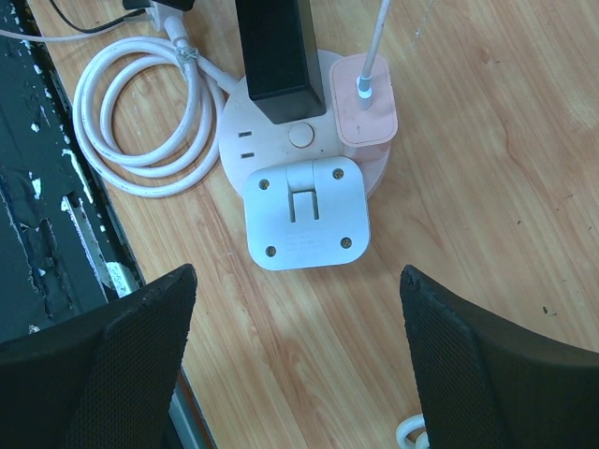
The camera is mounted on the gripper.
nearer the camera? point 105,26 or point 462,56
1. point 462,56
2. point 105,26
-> 1.
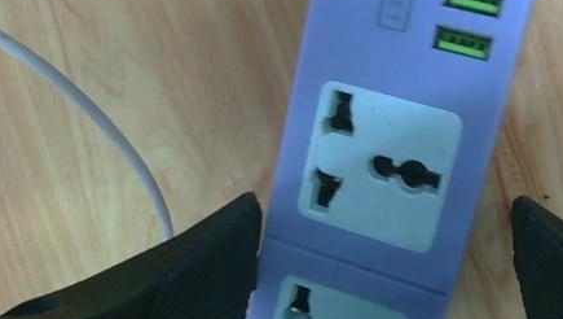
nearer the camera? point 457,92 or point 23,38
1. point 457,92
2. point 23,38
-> 1.
